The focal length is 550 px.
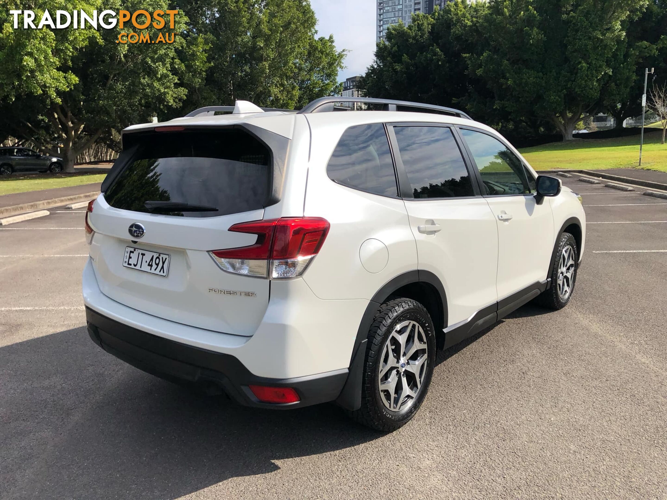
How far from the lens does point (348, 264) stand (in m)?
2.70

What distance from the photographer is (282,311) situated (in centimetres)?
252

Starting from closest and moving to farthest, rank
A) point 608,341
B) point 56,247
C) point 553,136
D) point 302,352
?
point 302,352
point 608,341
point 56,247
point 553,136

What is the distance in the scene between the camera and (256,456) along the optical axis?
296 centimetres

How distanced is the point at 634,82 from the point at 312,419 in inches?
2081

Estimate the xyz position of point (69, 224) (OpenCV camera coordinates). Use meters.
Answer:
(-5.60, -0.54, 11.70)

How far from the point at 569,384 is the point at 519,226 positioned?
120cm

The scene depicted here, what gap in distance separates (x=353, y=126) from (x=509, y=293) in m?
1.94

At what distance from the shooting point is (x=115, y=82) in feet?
94.6

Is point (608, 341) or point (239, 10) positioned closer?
point (608, 341)

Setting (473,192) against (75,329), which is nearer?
(473,192)

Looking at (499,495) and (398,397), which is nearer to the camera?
(499,495)

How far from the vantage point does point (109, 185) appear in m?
3.42

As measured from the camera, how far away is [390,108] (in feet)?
11.8

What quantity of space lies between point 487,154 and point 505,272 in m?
0.89

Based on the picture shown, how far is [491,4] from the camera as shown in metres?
50.2

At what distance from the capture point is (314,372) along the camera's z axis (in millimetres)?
2654

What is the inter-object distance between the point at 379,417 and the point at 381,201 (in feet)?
3.87

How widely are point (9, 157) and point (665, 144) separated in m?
43.1

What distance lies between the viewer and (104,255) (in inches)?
129

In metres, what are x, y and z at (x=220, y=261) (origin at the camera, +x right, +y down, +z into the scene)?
(-0.53, 0.05, 2.60)

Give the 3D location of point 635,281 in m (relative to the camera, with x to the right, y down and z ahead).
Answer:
(3.52, 0.36, 6.42)

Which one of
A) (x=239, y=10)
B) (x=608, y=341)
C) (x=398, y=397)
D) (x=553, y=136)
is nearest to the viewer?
(x=398, y=397)
